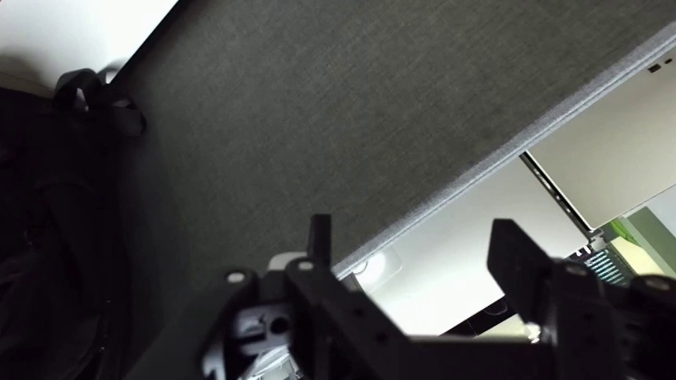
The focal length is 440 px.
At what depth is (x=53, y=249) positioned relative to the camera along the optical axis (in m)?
0.458

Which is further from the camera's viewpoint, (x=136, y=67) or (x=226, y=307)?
(x=136, y=67)

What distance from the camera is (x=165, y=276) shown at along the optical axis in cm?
54.4

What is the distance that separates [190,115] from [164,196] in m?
0.115

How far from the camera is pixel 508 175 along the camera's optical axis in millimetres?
645

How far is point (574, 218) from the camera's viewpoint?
0.576m

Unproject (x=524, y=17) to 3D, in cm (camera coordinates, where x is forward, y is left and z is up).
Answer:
(38.9, -16.4, 15.2)

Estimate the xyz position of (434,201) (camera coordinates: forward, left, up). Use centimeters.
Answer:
(40.3, -8.8, -1.1)

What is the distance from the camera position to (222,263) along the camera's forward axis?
0.512 metres

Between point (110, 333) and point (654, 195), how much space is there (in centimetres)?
64.2

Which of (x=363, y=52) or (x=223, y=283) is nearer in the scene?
(x=223, y=283)

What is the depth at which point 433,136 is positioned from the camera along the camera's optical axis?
41.4 centimetres

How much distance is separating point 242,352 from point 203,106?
1.695 feet

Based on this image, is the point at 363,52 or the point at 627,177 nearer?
the point at 363,52

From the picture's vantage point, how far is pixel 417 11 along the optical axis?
0.446m

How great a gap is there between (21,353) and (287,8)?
453mm

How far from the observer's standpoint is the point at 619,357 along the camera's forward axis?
82 mm

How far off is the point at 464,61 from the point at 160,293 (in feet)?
1.440

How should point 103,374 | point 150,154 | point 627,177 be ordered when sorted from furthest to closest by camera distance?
point 150,154
point 627,177
point 103,374

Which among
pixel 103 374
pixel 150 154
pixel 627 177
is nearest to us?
pixel 103 374

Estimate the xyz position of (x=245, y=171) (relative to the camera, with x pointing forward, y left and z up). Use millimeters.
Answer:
(526, 111, 22)

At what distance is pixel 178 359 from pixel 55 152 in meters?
0.558

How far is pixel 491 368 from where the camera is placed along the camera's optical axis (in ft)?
0.288
